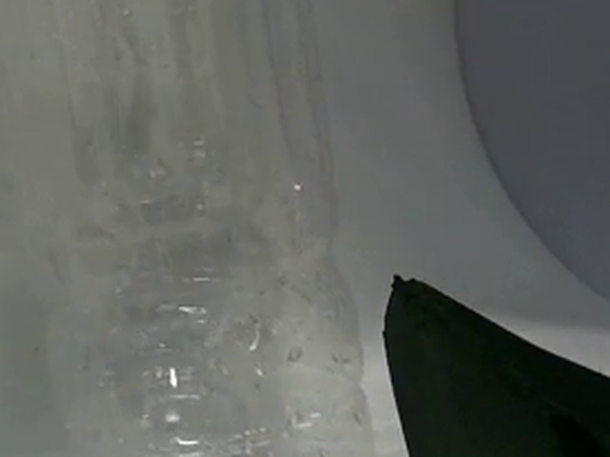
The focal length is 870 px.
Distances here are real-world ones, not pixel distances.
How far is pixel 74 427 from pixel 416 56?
0.124m

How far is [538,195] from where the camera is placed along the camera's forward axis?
8.64 inches

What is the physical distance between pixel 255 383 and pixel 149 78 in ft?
0.258

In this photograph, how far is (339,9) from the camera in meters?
0.214

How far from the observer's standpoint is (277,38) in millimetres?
210

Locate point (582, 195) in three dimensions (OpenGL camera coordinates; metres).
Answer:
(0.060, 0.008, -0.202)

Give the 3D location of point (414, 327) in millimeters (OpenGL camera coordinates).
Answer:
(16, -15, -137)

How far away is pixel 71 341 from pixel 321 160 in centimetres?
7.5

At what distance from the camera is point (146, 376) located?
207 mm

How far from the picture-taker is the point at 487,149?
0.228m

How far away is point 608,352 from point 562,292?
2.2cm

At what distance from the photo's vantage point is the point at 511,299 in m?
0.236

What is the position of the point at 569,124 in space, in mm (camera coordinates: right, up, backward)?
(55, 22, -191)

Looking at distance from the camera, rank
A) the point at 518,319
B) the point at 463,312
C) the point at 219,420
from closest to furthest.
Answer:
the point at 463,312
the point at 219,420
the point at 518,319

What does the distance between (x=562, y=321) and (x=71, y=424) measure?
5.11 inches

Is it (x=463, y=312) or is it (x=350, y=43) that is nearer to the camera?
(x=463, y=312)

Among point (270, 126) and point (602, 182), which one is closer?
point (602, 182)

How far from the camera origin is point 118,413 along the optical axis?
0.206 metres

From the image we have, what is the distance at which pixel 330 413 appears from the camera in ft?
0.729

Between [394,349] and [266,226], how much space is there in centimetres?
7.1

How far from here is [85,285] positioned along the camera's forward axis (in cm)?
20.1

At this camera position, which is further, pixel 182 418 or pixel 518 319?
pixel 518 319

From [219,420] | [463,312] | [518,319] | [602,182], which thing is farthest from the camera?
[518,319]
